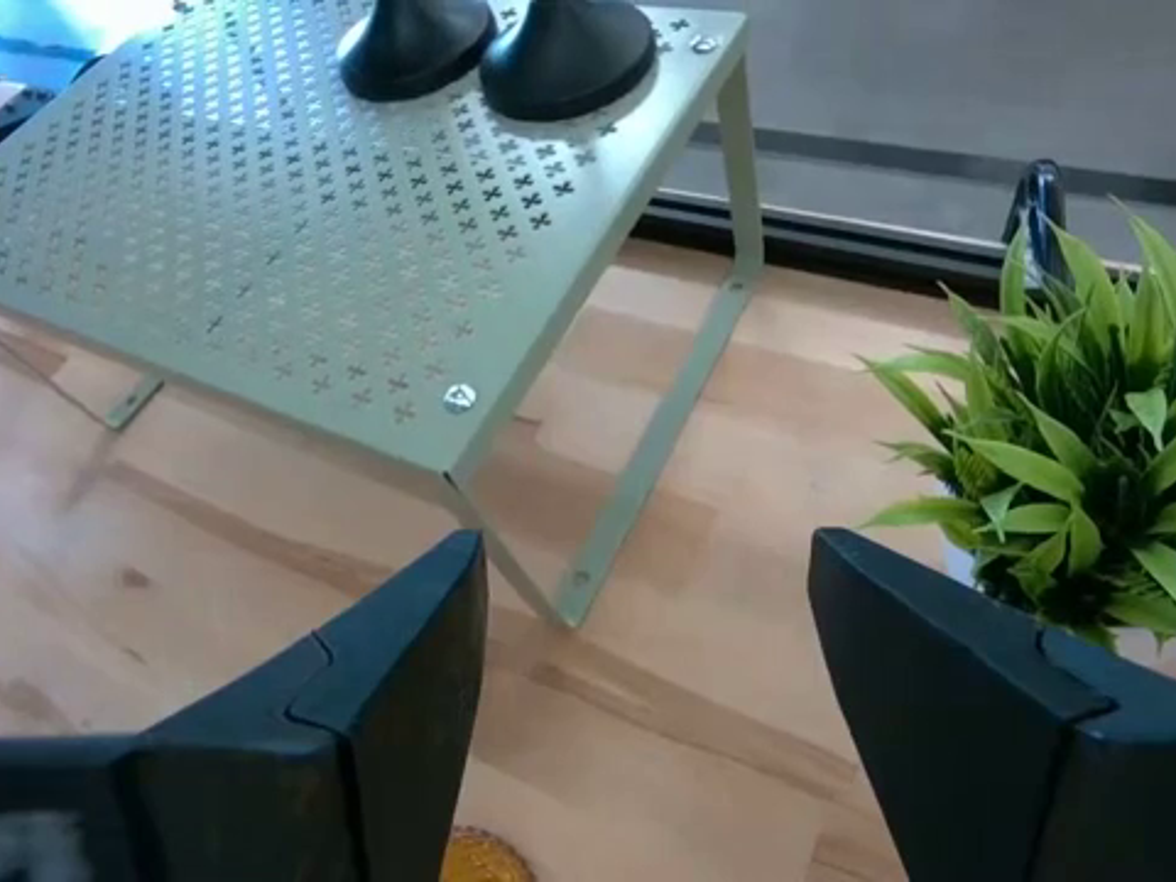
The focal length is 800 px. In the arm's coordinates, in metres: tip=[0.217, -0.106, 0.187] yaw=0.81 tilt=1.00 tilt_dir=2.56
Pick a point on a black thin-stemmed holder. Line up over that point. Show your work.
Black thin-stemmed holder: at (572, 60)
Where the gripper would land: (773, 827)
Error right in the image ≈ -0.028 m
Error up in the image ≈ 0.221 m
Image right, in the arm's axes = (cos(yaw), sin(yaw)) = (cos(0.81), sin(0.81)) = (0.689, 0.724)
Image up, in the arm's axes = (-sin(yaw), cos(yaw)) = (-0.724, 0.689)
Move = error right × image right + error up × image up = -0.028 × (0.689, 0.724) + 0.221 × (-0.724, 0.689) = (-0.179, 0.132) m
Goal = tip + move = (0.217, -0.106) + (-0.179, 0.132) = (0.038, 0.026) m
Length of the move = √((-0.179)² + 0.132²) = 0.222 m
Already lined up (within 0.02 m)? 0.222 ≥ 0.02, so no
